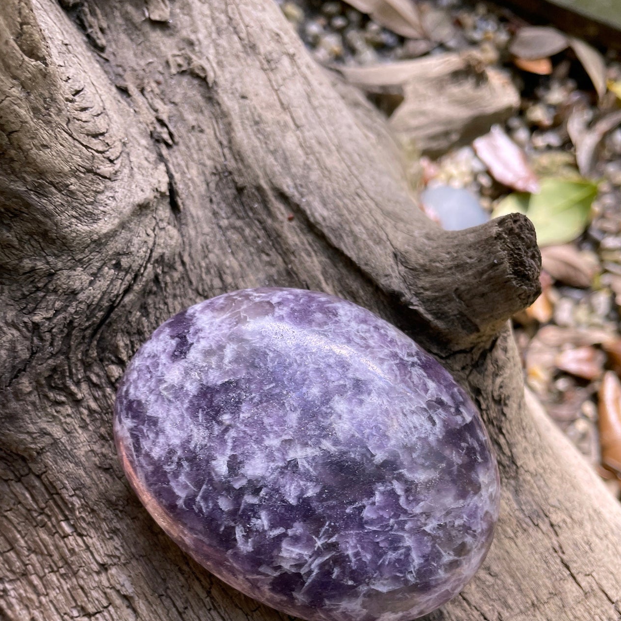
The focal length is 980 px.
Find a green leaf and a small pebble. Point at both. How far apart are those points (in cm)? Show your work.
Green leaf: at (553, 209), depth ≈ 29.0 cm
Small pebble: at (453, 207), depth ≈ 29.1 cm
Gap in the image plane ≈ 3.0 cm
Depth gap = 29.1 - 29.0 = 0.1 cm
Total distance = √(gap in the image plane² + depth gap²) = √(3.0² + 0.1²) = 3.0 cm
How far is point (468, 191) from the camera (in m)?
0.30
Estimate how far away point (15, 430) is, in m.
0.20
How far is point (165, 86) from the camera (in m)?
0.22
